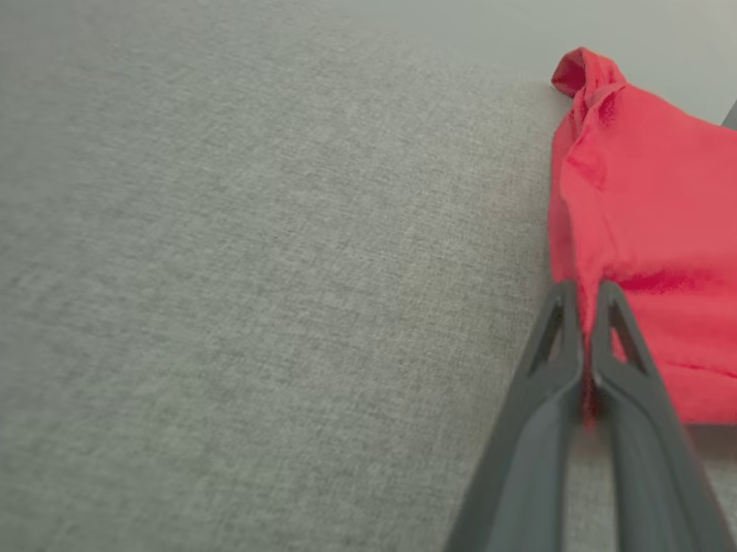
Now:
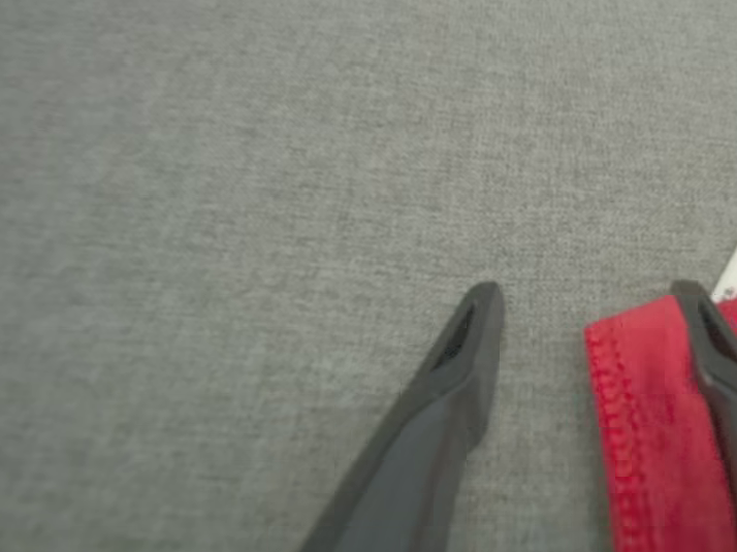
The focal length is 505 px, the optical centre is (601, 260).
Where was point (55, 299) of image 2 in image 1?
[302, 185]
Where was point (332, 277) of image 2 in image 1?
[447, 211]
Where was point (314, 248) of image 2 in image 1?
[439, 197]
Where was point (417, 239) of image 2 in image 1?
[492, 207]
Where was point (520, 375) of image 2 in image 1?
[541, 274]
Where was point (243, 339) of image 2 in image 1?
[401, 225]
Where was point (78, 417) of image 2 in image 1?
[314, 234]
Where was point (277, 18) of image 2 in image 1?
[419, 93]
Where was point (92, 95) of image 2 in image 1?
[317, 103]
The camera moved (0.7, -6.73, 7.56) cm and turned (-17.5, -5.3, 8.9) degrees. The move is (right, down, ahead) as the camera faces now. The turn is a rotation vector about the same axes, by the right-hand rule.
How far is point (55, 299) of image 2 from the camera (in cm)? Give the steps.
Match in image 1: (302, 185)
Lens distortion: too large to triangulate
Estimated depth ≈ 8.5 cm
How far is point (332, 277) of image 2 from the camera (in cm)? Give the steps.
Match in image 1: (447, 211)
Lens distortion: small
With the camera's turn undone = (447, 211) rotated by (17.5, 5.3, -8.9) degrees = (469, 72)
Disparity in y = 72 − 277 = -205 px
Pixels from centre = 72 − 260 = -188 px
Depth = (focal length × move down − pixels from centre × move ahead) / disparity = (505 × (-6.73) − (-188) × 7.56) / (-205) = (-3398.65 − (-1421.28)) / (-205) = -1977.37 / (-205) = 9.6 cm
